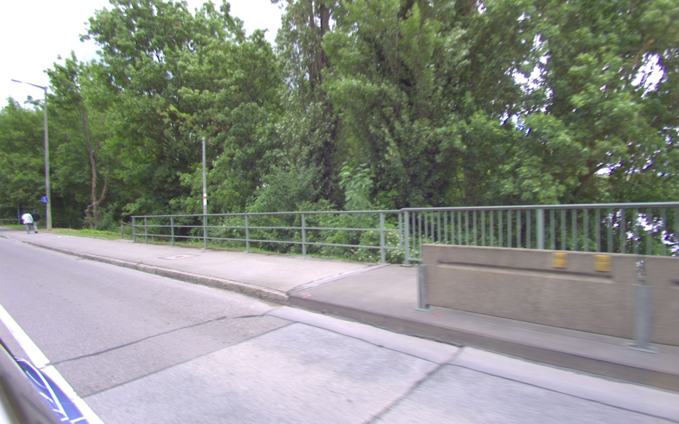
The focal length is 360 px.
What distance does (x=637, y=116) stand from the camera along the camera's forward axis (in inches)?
376

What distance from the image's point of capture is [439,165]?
429 inches

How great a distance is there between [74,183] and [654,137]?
39184 millimetres

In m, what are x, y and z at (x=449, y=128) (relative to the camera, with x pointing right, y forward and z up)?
(2.98, 9.72, 2.20)

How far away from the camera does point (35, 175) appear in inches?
1208

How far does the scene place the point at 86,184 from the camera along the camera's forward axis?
32925 millimetres

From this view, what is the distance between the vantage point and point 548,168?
9.49 metres

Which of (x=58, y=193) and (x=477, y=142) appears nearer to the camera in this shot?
(x=477, y=142)

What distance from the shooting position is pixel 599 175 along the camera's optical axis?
11651mm

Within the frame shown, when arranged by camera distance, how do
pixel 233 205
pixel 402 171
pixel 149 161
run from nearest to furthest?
1. pixel 402 171
2. pixel 233 205
3. pixel 149 161

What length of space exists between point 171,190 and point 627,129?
2211cm

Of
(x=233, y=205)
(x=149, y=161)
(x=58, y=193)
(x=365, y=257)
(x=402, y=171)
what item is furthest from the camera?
(x=58, y=193)

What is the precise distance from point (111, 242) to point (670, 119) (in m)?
21.5

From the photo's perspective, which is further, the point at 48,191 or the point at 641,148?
the point at 48,191

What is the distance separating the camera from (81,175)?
101 ft

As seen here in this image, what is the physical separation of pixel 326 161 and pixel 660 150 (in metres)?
11.1

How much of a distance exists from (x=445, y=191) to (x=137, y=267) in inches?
386

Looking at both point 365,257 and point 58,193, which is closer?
point 365,257

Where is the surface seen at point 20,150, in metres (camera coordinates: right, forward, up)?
(-29.41, 32.50, 5.51)

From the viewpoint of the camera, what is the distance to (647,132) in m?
10.2

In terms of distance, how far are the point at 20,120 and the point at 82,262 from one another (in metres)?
31.0

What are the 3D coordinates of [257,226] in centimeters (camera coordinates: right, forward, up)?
(-295, 1275, -50)

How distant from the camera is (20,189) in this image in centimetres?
3094
